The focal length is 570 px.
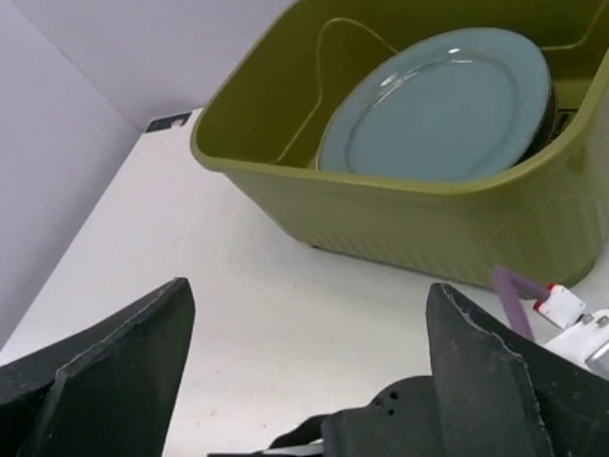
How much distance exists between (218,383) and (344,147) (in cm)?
26.8

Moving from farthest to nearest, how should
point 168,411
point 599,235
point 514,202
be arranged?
point 599,235
point 514,202
point 168,411

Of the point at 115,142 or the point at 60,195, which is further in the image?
the point at 115,142

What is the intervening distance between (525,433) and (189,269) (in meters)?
0.669

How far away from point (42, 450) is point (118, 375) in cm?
2.6

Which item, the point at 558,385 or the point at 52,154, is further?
the point at 52,154

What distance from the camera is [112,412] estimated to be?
0.099 metres

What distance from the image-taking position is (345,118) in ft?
1.871

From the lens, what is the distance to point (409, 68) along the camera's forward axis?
555 millimetres

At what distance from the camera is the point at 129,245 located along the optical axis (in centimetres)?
83.3

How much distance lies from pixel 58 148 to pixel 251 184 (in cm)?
59.4

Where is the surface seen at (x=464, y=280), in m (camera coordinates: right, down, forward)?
(0.136, 0.044, 0.474)

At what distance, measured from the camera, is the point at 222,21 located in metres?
0.820

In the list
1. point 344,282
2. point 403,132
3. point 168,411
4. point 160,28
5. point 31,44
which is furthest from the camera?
point 31,44

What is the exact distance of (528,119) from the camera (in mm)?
430

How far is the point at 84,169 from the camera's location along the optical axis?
3.313ft

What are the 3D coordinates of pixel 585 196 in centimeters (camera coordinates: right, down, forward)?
(18.9, -2.1, 37.2)

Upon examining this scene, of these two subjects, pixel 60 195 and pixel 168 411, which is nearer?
pixel 168 411

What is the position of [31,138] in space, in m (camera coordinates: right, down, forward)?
(-0.441, -0.145, 0.935)

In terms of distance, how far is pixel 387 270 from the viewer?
0.550m

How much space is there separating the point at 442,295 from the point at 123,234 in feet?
2.581

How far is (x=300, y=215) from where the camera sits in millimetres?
525

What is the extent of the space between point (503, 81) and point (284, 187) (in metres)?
0.205
